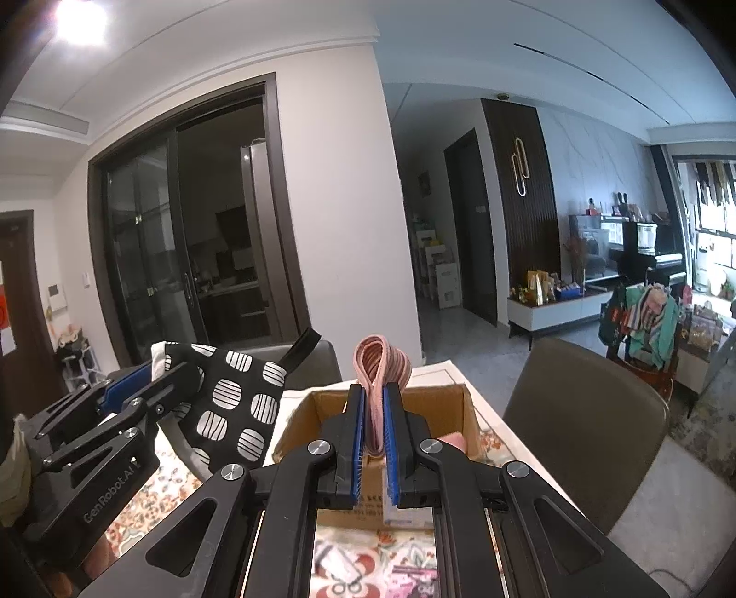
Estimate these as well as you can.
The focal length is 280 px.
Which of the two, the surface at (462, 259) or the surface at (498, 174), is further from the camera? Answer: The surface at (462, 259).
How far away from the viewer does the surface at (483, 225) sit? Answer: 2.69 m.
In three-dimensional space, how far apart are the surface at (483, 225) and the surface at (519, 221)? Answer: 0.51 m.
Camera-to-surface at (513, 201) range? Answer: 2.17 m.
what is distance of the surface at (497, 180) to the camera Answer: 2.12 m.
